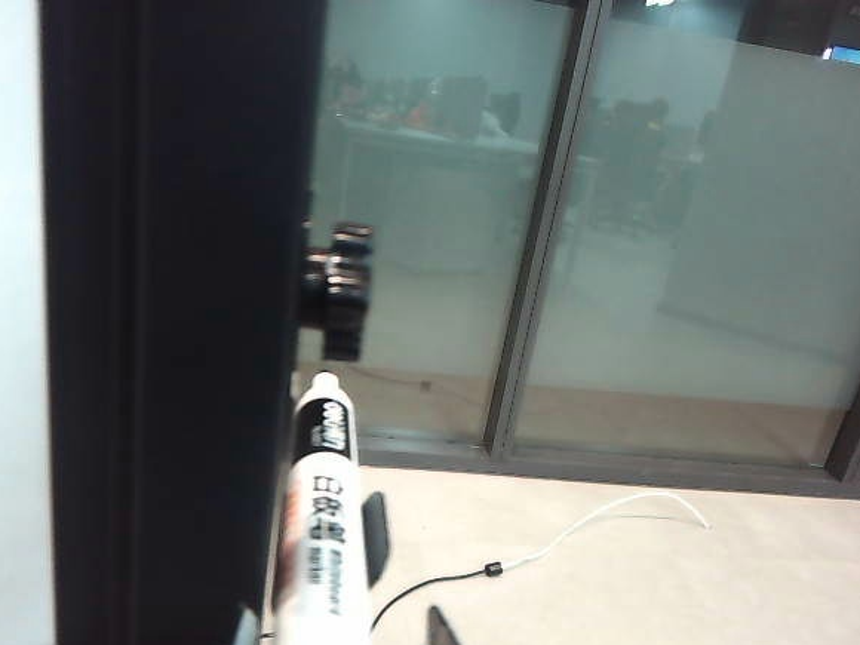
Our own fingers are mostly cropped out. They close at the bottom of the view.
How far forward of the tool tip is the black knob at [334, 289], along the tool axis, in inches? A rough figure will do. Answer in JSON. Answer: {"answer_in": 1}
